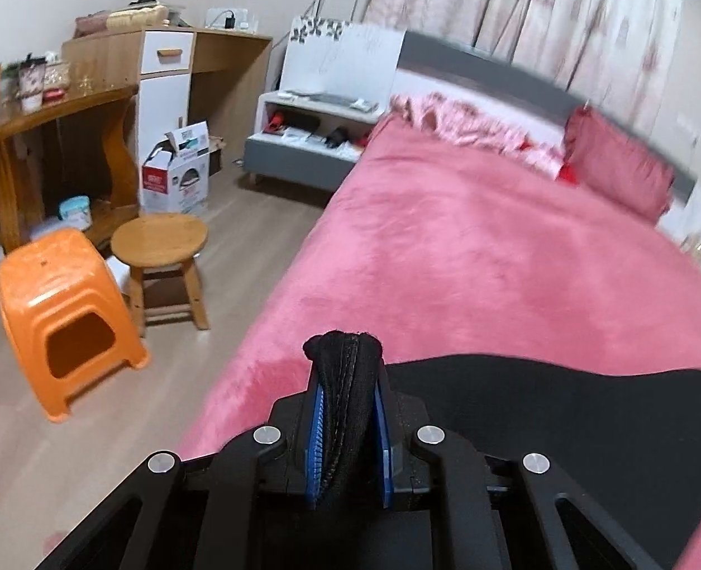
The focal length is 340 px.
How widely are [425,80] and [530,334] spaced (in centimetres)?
140.3

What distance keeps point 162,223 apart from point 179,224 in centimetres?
4.6

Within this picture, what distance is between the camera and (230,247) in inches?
43.27

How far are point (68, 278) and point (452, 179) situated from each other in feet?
2.48

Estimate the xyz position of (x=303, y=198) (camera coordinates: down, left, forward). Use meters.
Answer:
(-0.388, 0.211, 1.508)

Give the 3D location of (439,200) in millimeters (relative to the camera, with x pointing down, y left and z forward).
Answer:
(-134, -142, 527)

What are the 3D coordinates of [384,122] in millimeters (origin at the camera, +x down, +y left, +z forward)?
(-520, -107, 1011)

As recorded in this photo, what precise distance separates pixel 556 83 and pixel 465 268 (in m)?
1.50

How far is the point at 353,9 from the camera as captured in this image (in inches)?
49.35

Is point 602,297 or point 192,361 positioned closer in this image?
point 602,297

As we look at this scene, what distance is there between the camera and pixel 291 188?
156.2cm

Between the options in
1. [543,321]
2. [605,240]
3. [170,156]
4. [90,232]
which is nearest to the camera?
[543,321]

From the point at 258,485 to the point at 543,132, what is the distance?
1.72 m

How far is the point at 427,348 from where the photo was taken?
266 mm

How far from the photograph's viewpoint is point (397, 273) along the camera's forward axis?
341 mm

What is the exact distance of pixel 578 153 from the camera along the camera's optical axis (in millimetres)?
1236

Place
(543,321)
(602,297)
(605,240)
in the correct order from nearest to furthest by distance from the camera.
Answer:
(543,321), (602,297), (605,240)

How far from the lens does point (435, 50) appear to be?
1235 mm

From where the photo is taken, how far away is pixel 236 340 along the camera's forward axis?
0.80 meters

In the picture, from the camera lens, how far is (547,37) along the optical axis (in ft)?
3.54

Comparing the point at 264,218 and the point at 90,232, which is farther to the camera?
the point at 264,218

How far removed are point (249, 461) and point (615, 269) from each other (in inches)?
27.45

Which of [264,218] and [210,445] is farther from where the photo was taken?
[264,218]
